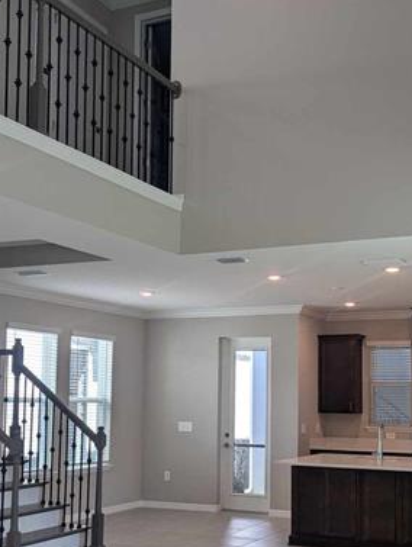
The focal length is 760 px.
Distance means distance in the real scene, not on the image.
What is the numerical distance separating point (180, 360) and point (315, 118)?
501cm

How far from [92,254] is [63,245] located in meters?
0.46

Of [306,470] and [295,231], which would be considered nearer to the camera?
[295,231]

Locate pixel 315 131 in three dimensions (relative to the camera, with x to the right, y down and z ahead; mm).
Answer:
(842, -1078, 5867)

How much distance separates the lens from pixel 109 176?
537 centimetres

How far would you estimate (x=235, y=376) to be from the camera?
991 cm

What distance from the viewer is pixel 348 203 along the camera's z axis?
565cm

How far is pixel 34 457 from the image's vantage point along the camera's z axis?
8.31m

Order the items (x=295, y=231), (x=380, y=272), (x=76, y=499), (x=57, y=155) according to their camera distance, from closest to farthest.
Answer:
1. (x=57, y=155)
2. (x=295, y=231)
3. (x=380, y=272)
4. (x=76, y=499)

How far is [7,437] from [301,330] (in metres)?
4.73

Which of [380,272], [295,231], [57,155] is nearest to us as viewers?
[57,155]

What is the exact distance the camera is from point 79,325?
9253 mm

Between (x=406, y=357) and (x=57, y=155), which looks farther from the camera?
(x=406, y=357)

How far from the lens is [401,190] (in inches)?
216

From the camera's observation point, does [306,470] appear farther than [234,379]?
No

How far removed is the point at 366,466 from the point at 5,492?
10.9 feet

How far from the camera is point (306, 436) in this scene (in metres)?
9.52

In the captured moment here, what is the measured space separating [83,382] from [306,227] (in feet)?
14.8

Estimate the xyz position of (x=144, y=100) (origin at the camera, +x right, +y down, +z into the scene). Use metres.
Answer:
(-0.63, -1.78, 8.13)

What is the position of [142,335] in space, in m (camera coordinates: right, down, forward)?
(-0.86, 0.87, 10.45)

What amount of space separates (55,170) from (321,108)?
2.15 metres

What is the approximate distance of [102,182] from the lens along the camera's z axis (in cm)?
533

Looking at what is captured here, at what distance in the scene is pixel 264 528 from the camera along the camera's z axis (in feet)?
27.5
